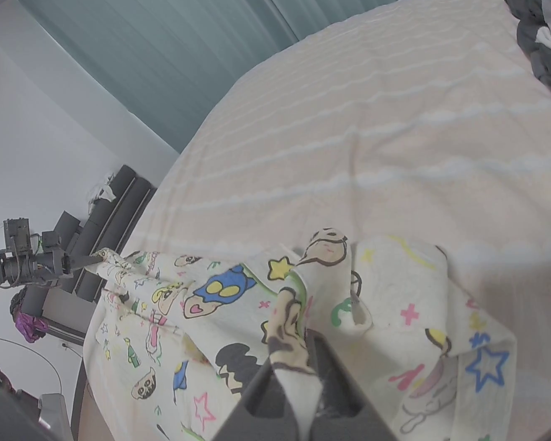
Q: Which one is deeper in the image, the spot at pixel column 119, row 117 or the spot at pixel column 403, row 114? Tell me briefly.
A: The spot at pixel column 119, row 117 is farther.
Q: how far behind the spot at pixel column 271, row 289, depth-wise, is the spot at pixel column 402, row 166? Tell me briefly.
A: By about 2.2 cm.
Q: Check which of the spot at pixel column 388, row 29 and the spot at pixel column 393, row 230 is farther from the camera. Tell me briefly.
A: Farther: the spot at pixel column 388, row 29
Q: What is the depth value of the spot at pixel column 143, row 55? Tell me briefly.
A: The camera is 127.9 cm from the spot at pixel column 143, row 55.
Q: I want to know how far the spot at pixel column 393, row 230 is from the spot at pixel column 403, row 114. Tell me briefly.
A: 15.2 cm
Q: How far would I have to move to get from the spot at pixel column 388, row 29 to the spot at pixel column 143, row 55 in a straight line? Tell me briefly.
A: Around 176.1 cm, point to point.
